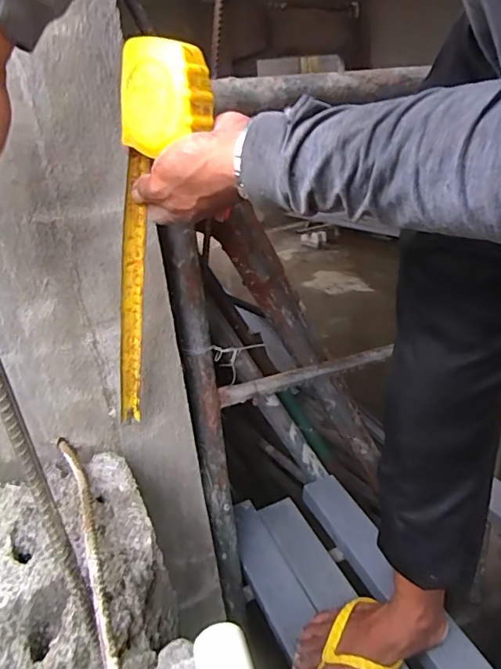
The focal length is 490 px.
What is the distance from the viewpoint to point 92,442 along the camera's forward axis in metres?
0.596

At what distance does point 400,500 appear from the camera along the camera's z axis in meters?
0.590

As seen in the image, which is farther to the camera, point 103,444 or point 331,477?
point 331,477

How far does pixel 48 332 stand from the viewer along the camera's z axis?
20.96 inches

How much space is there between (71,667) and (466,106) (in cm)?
47.6

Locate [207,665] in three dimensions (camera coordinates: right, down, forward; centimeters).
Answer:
(-2.8, 21.4, 31.4)

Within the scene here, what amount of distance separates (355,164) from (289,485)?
1.876 metres

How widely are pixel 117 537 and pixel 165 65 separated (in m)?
0.408

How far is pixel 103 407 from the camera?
1.928 feet

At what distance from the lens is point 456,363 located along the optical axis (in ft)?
1.549

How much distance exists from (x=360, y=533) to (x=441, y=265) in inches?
28.08

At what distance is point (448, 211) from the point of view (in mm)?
264

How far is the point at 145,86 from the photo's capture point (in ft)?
1.222

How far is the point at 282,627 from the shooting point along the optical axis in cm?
80.4

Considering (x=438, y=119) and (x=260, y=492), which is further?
(x=260, y=492)

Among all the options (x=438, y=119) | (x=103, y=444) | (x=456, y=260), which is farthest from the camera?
(x=103, y=444)

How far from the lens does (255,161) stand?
1.074ft

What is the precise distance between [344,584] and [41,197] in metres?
0.843

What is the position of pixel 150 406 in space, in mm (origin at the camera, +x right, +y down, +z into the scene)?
(-126, 91, 615)

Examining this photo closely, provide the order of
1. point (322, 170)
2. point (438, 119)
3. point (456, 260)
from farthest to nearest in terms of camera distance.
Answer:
point (456, 260)
point (322, 170)
point (438, 119)

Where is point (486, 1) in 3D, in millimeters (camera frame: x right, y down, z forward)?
(105, -148, 216)

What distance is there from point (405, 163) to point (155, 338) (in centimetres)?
39.3

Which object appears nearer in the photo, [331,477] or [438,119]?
[438,119]
